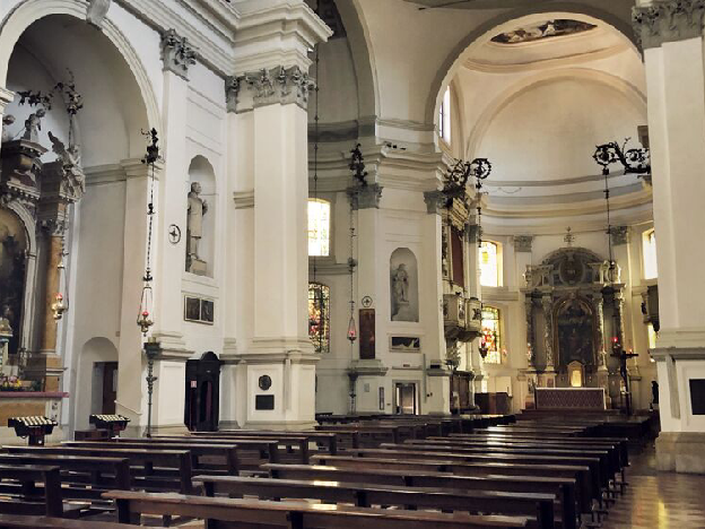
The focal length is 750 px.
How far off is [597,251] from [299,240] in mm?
19245

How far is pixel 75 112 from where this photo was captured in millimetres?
12775

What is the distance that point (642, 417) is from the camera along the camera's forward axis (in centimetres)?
2170

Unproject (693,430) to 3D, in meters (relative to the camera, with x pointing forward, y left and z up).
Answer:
(11.56, -5.17, -2.51)

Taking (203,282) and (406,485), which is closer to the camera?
(406,485)

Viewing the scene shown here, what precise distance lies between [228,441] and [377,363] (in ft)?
42.3

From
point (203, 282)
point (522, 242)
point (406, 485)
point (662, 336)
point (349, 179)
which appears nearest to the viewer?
point (406, 485)

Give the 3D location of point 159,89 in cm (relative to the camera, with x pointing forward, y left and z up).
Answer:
(1379, 354, 321)

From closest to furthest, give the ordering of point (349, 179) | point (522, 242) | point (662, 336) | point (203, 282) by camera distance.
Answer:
1. point (662, 336)
2. point (203, 282)
3. point (349, 179)
4. point (522, 242)

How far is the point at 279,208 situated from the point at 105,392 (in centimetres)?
482

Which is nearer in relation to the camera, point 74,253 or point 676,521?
point 676,521

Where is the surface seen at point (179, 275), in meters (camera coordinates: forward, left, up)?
(13.75, 3.18, -0.20)

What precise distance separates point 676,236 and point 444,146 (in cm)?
1506

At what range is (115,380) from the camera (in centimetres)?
1363

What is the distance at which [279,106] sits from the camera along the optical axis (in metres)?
15.5

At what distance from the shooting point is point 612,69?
1146 inches

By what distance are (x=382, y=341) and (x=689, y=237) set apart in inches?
439

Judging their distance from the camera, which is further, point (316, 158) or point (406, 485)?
point (316, 158)

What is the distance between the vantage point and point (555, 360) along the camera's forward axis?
30.5m

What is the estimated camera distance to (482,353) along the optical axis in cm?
2695

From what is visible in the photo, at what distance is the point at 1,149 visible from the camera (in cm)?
1234

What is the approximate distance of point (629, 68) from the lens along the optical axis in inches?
1132

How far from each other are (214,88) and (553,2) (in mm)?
12276
